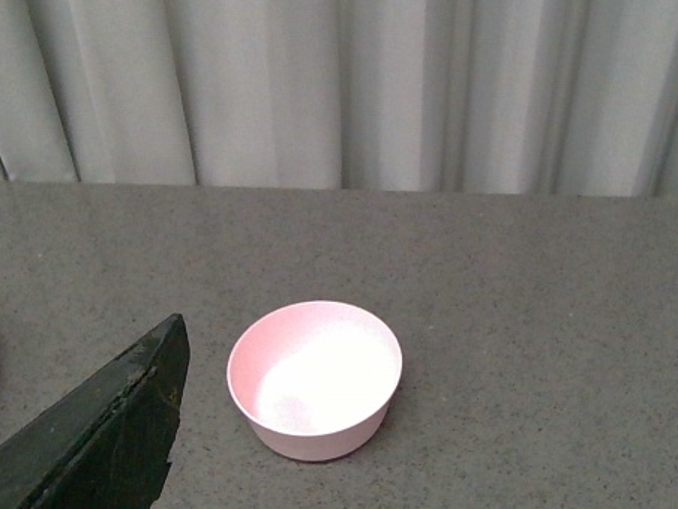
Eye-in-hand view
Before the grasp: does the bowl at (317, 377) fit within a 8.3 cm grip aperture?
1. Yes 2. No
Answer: 2. No
